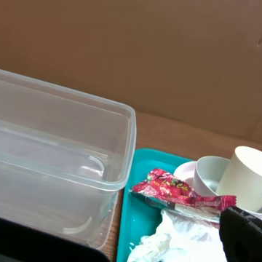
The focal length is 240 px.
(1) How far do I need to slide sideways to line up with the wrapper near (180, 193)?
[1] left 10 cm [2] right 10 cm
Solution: [2] right 10 cm
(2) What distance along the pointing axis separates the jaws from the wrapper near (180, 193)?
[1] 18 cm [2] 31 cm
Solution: [1] 18 cm
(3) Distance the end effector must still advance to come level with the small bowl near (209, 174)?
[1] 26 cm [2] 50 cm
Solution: [1] 26 cm
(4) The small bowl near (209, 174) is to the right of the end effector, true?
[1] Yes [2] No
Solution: [1] Yes
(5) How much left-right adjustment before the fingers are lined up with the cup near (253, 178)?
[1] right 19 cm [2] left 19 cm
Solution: [1] right 19 cm
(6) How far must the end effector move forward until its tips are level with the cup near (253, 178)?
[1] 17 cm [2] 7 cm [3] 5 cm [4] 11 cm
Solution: [1] 17 cm
